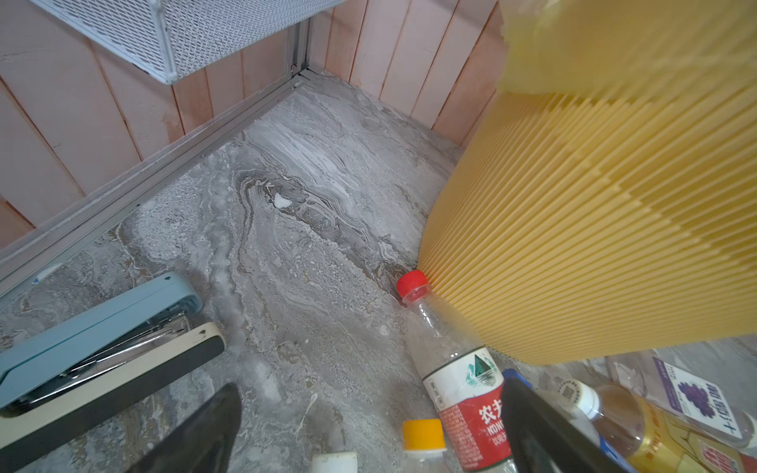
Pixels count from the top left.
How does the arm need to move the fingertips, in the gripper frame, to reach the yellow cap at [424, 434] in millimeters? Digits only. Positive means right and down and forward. [40, 113, 52]
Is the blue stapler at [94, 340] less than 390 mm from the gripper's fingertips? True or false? true
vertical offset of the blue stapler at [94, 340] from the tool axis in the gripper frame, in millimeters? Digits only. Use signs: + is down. 41
